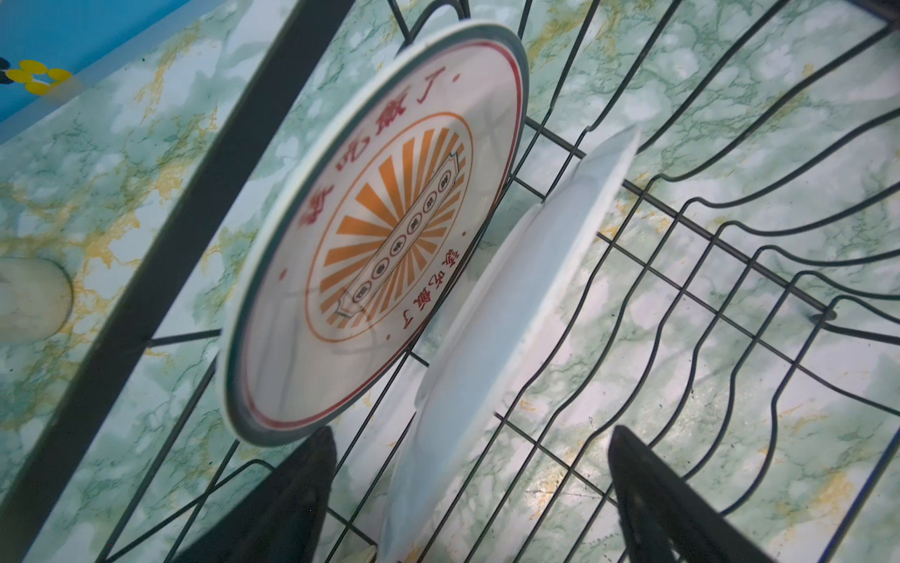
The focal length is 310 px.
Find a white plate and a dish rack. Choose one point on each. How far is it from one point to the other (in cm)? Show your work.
White plate: pixel (389, 198), depth ≈ 11.6 cm
Dish rack: pixel (314, 20), depth ≈ 9.2 cm
Difference in the image plane ≈ 4.7 cm
Depth difference = 11.6 − 9.2 = 2.4 cm
Distance = √(difference in the image plane² + depth difference²) = √(4.7² + 2.4²) = 5.3 cm
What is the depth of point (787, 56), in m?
0.226
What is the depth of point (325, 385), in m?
0.134
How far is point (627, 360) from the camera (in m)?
0.226
